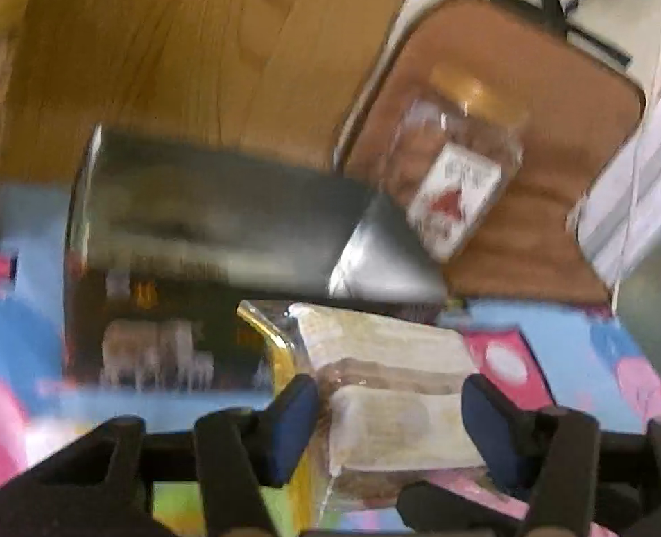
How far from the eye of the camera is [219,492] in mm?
72

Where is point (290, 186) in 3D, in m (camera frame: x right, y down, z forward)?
(-0.026, -0.053, 0.331)

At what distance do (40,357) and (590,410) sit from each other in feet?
1.345

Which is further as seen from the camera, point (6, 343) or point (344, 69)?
point (344, 69)

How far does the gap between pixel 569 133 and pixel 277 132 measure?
33.4 centimetres

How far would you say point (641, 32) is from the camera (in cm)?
46.9

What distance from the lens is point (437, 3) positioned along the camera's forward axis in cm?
38.9

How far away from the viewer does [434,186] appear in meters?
0.397

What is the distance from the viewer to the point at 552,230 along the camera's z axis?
617 mm

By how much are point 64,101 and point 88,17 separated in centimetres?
6.9

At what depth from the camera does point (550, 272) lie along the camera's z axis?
0.551 metres

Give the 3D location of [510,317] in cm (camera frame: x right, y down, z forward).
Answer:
(16.2, 4.5, 44.7)

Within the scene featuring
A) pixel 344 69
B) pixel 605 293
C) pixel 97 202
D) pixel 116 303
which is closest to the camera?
pixel 116 303

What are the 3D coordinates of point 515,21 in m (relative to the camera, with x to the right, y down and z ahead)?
(0.164, -0.228, 0.413)

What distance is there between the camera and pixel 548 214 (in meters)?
0.613

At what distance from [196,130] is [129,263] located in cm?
24.8

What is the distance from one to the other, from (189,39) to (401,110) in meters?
0.198

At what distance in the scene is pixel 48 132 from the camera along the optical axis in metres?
0.351

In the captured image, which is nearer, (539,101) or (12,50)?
(12,50)

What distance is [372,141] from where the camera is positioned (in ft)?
1.533

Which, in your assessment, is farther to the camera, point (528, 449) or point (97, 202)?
point (97, 202)

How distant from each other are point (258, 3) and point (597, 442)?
377 millimetres

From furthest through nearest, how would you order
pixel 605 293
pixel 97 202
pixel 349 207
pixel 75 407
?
pixel 605 293, pixel 349 207, pixel 97 202, pixel 75 407
